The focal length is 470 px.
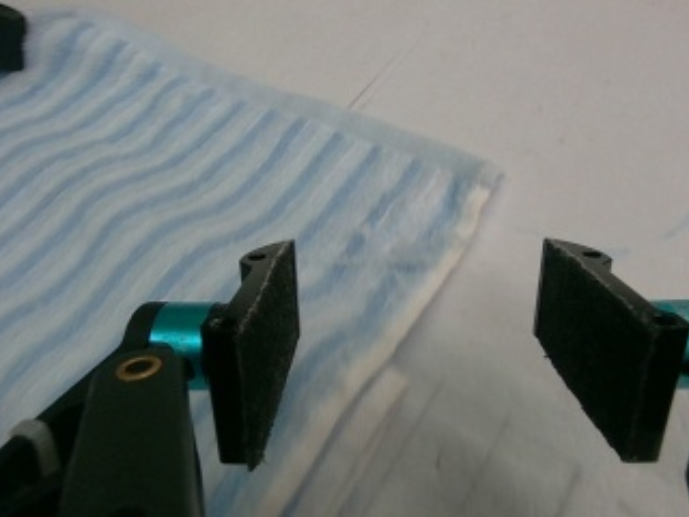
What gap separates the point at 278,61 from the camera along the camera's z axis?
230 millimetres

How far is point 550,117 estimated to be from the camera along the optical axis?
0.579 feet

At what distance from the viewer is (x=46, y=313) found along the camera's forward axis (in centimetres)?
17.1

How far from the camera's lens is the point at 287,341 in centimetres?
9.3

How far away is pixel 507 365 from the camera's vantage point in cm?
12.9

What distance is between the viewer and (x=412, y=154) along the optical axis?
7.07 inches

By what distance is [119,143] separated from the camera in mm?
217

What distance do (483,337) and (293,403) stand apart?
0.191 ft

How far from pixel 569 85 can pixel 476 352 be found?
12.1 centimetres

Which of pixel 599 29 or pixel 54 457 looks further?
pixel 599 29

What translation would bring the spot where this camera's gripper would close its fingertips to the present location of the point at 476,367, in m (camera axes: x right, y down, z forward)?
(0.023, 0.024, 0.019)

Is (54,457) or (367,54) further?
(367,54)

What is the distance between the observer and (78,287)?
174 millimetres

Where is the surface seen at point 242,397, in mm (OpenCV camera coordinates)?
(-15, 21, 70)

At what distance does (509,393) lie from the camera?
125mm

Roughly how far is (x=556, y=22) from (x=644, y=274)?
5.25 inches

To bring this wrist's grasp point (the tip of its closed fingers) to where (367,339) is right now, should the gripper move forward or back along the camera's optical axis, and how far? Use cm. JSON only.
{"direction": "forward", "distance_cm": 3.0}

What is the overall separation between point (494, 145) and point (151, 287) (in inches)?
5.32

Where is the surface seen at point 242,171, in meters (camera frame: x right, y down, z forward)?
(-0.041, -0.035, 0.192)

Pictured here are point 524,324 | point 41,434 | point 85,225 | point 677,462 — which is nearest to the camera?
point 41,434

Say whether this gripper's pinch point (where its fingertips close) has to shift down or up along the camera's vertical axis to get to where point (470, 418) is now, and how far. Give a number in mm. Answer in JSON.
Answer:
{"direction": "down", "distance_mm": 37}

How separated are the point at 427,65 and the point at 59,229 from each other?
169 millimetres

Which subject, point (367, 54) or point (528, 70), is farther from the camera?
point (367, 54)

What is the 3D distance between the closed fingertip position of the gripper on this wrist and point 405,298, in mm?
36

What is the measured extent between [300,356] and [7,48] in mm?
237

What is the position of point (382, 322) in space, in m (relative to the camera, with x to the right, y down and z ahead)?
(0.012, 0.020, 0.144)

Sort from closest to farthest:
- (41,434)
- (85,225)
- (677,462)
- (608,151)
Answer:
(41,434), (677,462), (608,151), (85,225)
